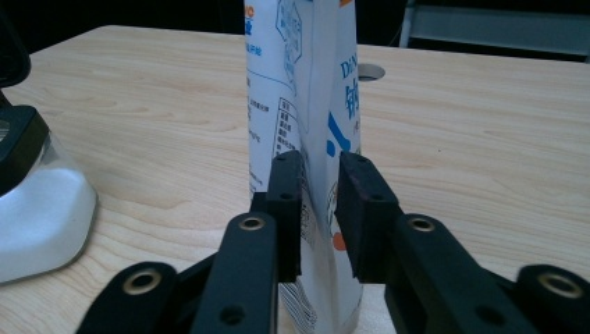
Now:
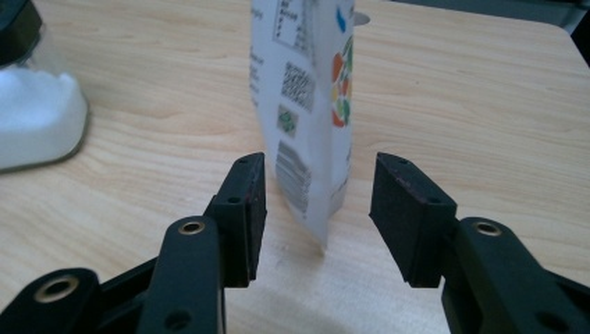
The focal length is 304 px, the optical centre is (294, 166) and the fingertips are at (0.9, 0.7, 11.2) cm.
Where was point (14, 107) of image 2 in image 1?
[17, 222]
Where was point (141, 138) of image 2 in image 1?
[145, 235]
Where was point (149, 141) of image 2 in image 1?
[153, 238]
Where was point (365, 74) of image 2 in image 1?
[380, 142]
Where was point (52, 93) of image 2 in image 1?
[55, 201]
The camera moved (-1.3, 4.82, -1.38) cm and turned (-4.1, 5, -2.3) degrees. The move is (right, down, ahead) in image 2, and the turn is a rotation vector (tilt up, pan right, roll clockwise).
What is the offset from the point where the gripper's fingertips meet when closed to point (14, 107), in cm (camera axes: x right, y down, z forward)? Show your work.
Match in image 1: (17, 222)
Lens distortion: small
With the camera's turn undone = (17, 222) rotated by (4.1, -5, 2.3) degrees = (-35, 191)
Parallax in y = 191 - 107 = 84 px
Pixels from centre = 191 - 166 = 25 px
Depth = (focal length · move down - pixels from centre · move ahead) / parallax = (304 · 4.82 - 25 · (-1.38)) / 84 = (1465.28 - (-34.5)) / 84 = 1499.78 / 84 = 17.9 cm
Right of the camera ≈ -16.7 cm
Down from the camera ≈ -3.6 cm
From the fingertips = (right, down, depth) - fingertips = (-16.7, -3.6, 17.9) - (0.9, 0.7, 11.2) = (-17.6, -4.3, 6.7) cm
Would closing now pinch that exact spot? no
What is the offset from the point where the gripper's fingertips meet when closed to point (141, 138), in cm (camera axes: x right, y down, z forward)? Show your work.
Match in image 1: (145, 235)
Lens distortion: small
With the camera's turn undone = (145, 235) rotated by (4.1, -5, 2.3) degrees = (110, 208)
Parallax in y = 208 - 138 = 70 px
Pixels from centre = 208 - 166 = 42 px
Depth = (focal length · move down - pixels from centre · move ahead) / parallax = (304 · 4.82 - 42 · (-1.38)) / 70 = (1465.28 - (-57.96)) / 70 = 1523.24 / 70 = 21.8 cm
Right of the camera = (x - centre x) · depth / focal length = (141 - 294) · 21.8 / 304 = -11.0 cm
Down from the camera = (y - centre y) · depth / focal length = (138 - 166) · 21.8 / 304 = -2.0 cm
From the fingertips = (right, down, depth) - fingertips = (-11.0, -2.0, 21.8) - (0.9, 0.7, 11.2) = (-11.9, -2.7, 10.6) cm
Would closing now pinch that exact spot? no
